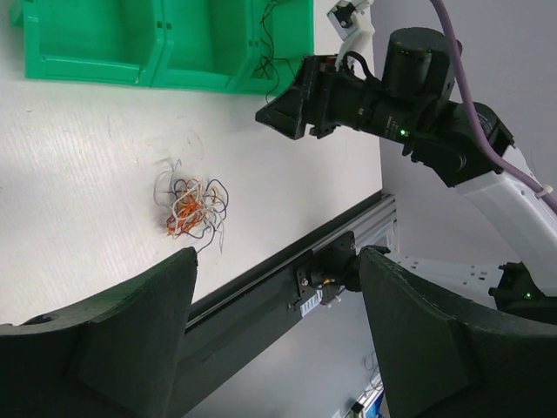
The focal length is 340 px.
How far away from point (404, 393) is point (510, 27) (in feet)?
2.493

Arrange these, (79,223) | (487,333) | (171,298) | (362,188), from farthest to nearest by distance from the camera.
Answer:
(362,188)
(79,223)
(171,298)
(487,333)

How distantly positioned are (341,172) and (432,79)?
0.396 metres

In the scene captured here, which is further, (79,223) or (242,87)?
(242,87)

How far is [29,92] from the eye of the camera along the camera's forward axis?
34.4cm

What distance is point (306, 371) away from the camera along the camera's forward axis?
743mm

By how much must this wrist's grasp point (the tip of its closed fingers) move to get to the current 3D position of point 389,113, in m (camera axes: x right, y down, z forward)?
(0.123, -0.129, 0.231)

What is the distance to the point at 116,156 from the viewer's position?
412 mm

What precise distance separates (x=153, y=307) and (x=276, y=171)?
1.689 ft

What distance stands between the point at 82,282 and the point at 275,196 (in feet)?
1.070

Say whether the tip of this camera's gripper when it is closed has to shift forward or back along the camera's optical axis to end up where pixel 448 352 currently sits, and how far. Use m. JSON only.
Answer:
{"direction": "back", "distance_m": 0.080}

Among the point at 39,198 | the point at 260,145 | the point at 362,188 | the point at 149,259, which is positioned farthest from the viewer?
the point at 362,188

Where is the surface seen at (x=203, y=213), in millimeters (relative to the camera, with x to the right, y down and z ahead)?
(-109, -1, 478)

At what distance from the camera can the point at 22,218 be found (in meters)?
0.355

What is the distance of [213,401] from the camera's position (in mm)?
569

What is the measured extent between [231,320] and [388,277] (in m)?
0.503

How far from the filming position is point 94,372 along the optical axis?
68mm

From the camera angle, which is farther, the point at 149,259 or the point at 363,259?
the point at 149,259

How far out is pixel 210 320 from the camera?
0.543 metres

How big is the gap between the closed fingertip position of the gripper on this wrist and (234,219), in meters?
0.410

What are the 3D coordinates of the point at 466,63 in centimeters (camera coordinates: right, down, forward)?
(37.8, -30.7, 68.7)

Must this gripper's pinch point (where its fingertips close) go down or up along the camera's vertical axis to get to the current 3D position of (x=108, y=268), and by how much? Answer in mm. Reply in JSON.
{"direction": "down", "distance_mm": 51}

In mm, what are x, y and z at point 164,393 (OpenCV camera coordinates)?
(-37, 57, 107)

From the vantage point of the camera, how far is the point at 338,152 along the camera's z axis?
719 millimetres

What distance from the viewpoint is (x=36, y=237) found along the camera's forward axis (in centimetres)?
36.6

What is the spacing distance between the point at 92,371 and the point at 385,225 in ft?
2.927

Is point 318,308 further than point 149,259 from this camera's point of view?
Yes
